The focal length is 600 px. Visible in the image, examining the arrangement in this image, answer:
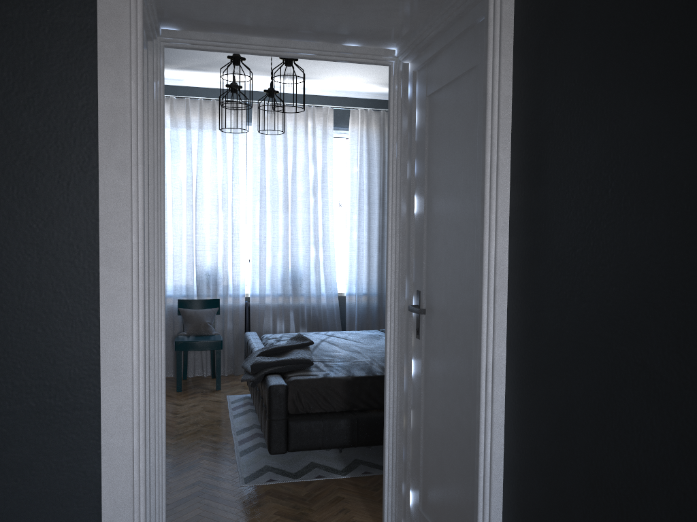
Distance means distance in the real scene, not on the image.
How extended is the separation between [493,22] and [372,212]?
182 inches

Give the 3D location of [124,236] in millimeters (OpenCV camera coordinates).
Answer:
(-570, -88, 1538)

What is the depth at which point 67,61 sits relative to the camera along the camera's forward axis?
1520 millimetres

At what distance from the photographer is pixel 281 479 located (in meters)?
3.48

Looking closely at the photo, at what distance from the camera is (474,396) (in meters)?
2.06

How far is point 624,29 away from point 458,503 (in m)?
1.67

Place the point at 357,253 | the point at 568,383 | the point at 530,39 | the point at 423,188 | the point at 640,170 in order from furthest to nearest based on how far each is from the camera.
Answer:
the point at 357,253
the point at 423,188
the point at 530,39
the point at 568,383
the point at 640,170

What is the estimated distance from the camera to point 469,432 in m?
2.13

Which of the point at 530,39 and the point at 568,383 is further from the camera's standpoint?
the point at 530,39

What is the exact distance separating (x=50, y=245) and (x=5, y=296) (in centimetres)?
17

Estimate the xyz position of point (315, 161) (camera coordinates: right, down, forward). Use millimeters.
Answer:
(-340, -1127, 6218)

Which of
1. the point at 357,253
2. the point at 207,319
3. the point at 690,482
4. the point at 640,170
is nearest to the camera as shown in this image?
the point at 690,482

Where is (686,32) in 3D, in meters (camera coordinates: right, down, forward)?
(0.63, -0.45, 1.13)

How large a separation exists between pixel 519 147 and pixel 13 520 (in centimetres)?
168

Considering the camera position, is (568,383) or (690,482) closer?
(690,482)

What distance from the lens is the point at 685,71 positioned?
114 centimetres

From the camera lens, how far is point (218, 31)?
2.45 metres

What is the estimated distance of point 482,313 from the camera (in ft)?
5.97

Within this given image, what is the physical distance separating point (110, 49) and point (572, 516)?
5.35 ft

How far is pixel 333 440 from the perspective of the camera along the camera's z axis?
3.53 m

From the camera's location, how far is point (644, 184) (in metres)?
1.24

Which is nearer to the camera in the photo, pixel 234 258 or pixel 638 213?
pixel 638 213

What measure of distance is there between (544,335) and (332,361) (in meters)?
2.44
